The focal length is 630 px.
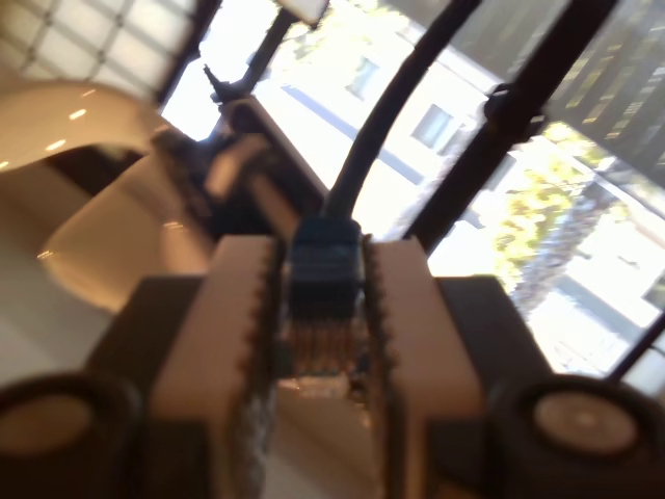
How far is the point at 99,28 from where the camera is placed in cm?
263.2

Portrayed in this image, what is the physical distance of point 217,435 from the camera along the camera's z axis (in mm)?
71

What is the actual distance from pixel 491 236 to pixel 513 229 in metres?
0.113

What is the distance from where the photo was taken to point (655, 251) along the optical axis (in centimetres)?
290.6

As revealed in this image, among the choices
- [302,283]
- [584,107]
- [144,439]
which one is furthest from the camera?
[584,107]

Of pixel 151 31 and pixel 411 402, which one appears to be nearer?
pixel 411 402

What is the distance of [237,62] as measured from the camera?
252.5 centimetres

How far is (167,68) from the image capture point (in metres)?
2.582

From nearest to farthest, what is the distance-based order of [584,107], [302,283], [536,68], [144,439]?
[144,439] → [302,283] → [536,68] → [584,107]

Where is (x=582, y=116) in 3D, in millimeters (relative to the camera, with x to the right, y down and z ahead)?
(1121, -607, 2832)

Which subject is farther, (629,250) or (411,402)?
(629,250)

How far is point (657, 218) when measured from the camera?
286.5 cm

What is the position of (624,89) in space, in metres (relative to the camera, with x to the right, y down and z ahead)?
(1.265, -0.702, 2.737)

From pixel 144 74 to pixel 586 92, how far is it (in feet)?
6.206

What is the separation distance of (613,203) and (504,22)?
956 mm

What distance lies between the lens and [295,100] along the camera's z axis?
3.164m

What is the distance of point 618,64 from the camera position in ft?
8.889

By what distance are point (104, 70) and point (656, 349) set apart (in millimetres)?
2597

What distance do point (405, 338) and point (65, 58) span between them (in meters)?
3.019

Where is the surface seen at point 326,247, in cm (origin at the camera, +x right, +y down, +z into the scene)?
(-0.1, -0.1, 11.6)

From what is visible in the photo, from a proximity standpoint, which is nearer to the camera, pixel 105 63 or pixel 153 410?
pixel 153 410

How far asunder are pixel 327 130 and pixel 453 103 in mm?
642

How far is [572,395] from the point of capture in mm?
70
